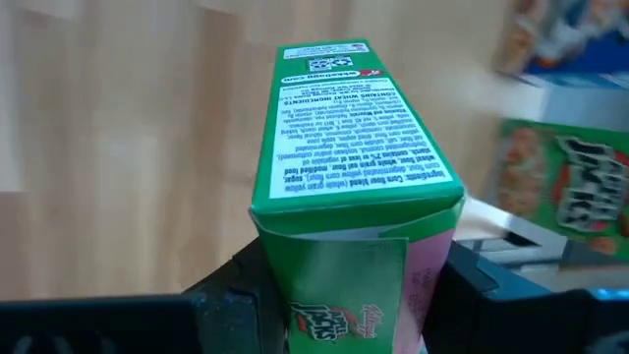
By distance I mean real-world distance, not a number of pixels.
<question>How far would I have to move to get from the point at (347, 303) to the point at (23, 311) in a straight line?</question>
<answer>about 5.3 cm</answer>
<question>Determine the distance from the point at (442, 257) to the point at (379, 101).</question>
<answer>about 4.1 cm</answer>
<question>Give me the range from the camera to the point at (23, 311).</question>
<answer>about 3.5 cm</answer>
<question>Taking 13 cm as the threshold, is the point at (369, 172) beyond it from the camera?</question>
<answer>no</answer>
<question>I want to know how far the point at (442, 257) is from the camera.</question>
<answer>about 6.6 cm</answer>
